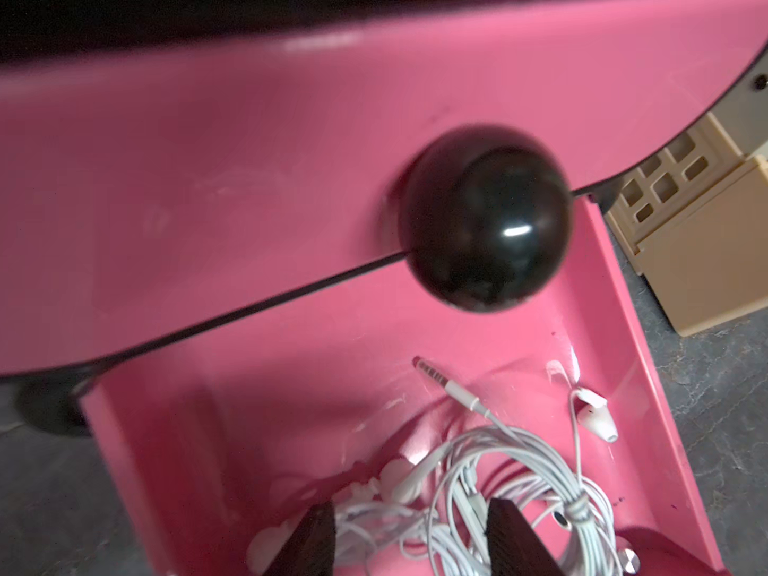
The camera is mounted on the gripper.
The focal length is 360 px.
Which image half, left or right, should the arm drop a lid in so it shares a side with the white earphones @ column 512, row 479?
Right.
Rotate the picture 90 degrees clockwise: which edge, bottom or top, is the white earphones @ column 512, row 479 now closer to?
Bottom.
